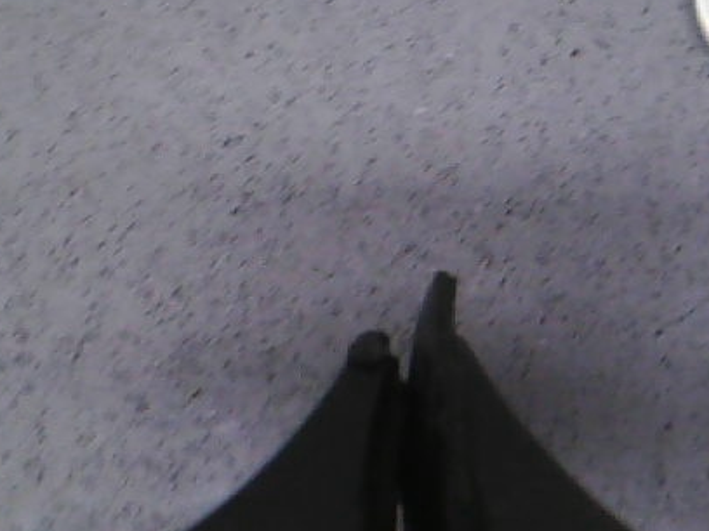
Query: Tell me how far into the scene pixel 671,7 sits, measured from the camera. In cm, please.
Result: 32.3 cm or so.
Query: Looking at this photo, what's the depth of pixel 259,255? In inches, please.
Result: 12.9 in, roughly.
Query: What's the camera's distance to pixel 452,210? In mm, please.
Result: It's roughly 320 mm from the lens.
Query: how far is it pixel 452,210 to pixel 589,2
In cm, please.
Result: About 10.2 cm.
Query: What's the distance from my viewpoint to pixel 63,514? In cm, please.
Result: Close to 31.7 cm.
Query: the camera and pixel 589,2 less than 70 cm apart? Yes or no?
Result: yes
